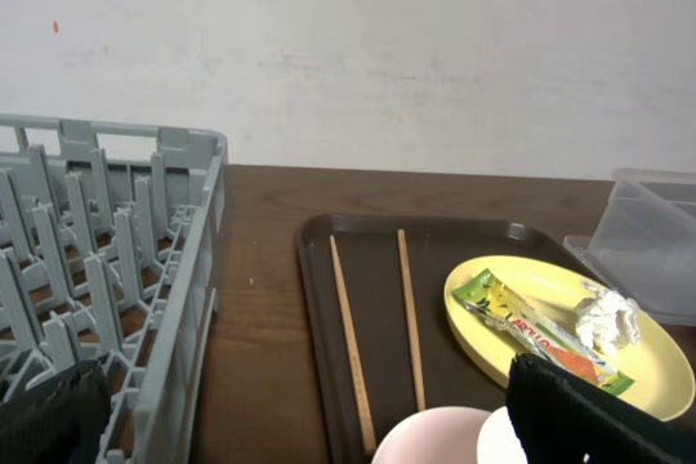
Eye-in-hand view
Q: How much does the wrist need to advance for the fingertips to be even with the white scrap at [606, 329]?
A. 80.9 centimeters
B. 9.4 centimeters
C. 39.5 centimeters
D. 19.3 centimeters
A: D. 19.3 centimeters
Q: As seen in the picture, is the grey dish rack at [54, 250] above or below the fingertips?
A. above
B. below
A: A. above
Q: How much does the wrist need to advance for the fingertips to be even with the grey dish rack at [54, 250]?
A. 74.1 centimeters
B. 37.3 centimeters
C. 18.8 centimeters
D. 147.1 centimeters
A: C. 18.8 centimeters
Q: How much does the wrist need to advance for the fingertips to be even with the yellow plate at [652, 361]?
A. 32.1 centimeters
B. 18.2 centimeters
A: B. 18.2 centimeters
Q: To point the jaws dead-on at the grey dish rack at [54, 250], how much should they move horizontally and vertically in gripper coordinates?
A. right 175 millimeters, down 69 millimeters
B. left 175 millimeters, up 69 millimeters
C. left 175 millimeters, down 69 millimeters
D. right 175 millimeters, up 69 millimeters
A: C. left 175 millimeters, down 69 millimeters
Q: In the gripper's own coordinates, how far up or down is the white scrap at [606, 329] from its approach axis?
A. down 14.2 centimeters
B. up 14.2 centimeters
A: A. down 14.2 centimeters
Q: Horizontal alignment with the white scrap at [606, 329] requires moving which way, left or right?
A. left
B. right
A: B. right
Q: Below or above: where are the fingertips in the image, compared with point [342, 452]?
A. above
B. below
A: A. above
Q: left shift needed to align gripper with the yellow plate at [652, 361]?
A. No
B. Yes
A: A. No
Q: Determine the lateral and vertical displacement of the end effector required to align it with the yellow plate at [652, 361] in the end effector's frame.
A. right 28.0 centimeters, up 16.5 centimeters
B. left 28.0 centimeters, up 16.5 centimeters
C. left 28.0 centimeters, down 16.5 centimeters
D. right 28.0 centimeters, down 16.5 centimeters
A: D. right 28.0 centimeters, down 16.5 centimeters
